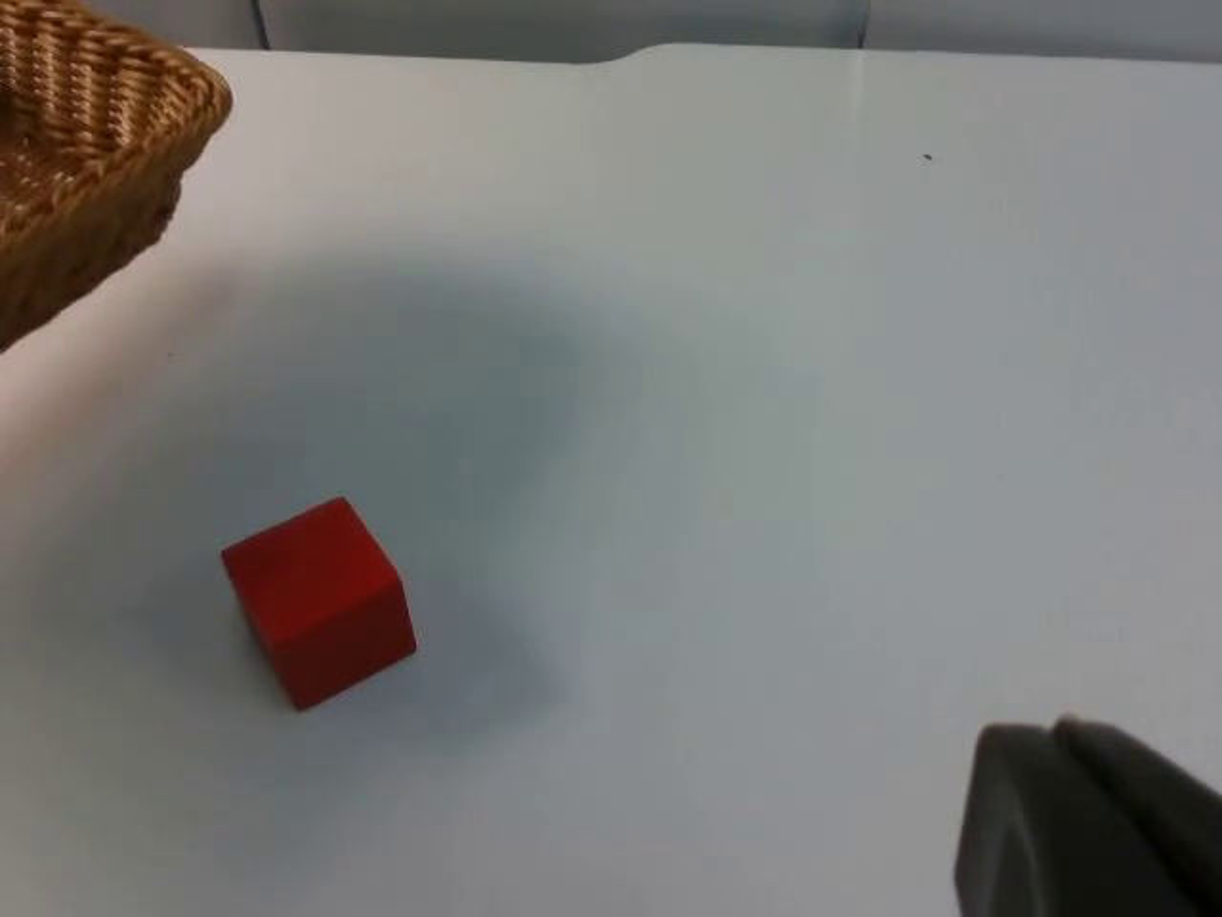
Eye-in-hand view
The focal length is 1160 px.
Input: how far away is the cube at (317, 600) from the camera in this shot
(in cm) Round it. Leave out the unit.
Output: 41
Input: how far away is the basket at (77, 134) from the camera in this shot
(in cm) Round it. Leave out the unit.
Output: 48
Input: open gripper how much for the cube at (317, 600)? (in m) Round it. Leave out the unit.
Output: 0.05
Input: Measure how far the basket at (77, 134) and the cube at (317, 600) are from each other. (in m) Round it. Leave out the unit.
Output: 0.23
